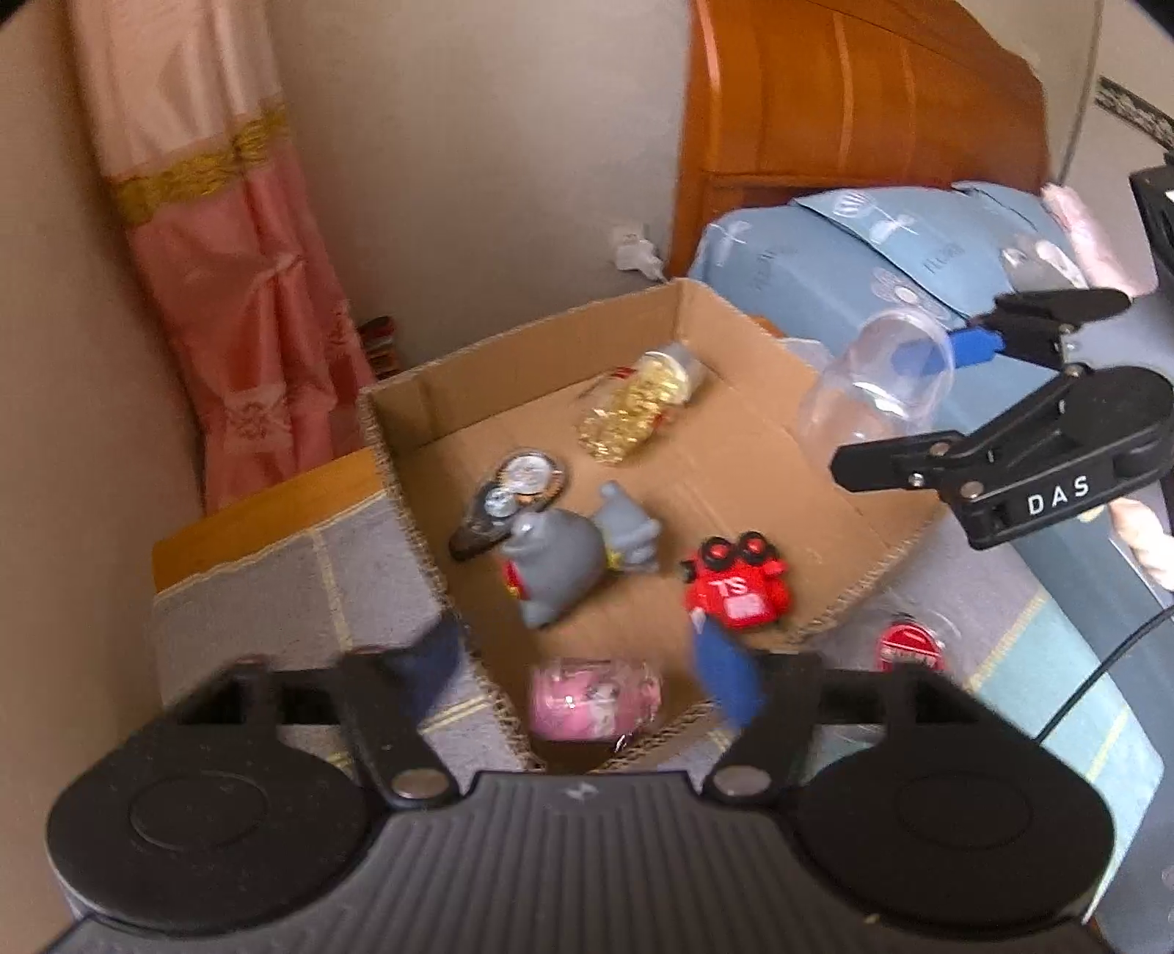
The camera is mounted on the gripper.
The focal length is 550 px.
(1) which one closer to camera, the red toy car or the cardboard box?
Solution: the red toy car
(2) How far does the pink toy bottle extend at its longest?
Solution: 54 millimetres
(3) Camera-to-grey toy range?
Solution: 241 millimetres
